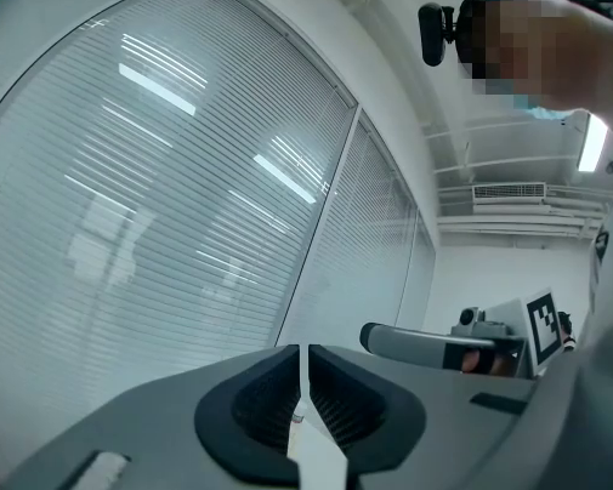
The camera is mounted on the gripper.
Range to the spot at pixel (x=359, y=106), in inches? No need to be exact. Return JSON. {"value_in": 35}
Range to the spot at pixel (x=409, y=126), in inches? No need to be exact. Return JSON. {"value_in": 59}
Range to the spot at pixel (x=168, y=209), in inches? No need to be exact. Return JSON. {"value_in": 15}
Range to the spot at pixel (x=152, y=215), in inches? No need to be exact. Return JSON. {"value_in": 14}
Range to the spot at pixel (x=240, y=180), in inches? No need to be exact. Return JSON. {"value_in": 20}
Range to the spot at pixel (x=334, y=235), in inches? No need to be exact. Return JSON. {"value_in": 31}
